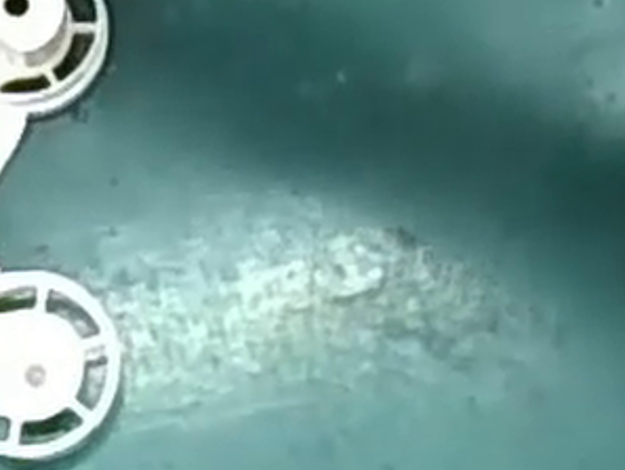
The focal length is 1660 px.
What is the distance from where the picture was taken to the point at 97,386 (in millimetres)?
365

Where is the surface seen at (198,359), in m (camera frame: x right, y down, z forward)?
(-0.027, 0.029, 0.388)

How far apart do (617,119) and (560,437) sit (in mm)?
77

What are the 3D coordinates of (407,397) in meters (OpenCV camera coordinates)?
(0.022, 0.038, 0.391)

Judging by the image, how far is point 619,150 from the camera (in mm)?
402

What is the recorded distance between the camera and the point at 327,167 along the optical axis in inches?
15.67

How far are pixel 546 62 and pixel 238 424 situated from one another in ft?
0.375

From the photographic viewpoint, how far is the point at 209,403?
0.387m

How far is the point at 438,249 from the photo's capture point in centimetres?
39.7

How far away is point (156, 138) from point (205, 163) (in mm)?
13

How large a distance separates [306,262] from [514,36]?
0.246 ft

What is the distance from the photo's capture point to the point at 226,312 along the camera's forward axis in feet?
1.280

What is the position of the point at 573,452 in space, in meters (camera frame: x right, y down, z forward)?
(0.060, 0.050, 0.392)

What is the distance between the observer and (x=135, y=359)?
1.268 feet

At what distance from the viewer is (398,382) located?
391 mm

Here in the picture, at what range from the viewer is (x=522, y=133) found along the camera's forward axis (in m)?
0.402

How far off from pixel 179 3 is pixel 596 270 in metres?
0.119

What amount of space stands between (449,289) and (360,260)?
2.2 cm
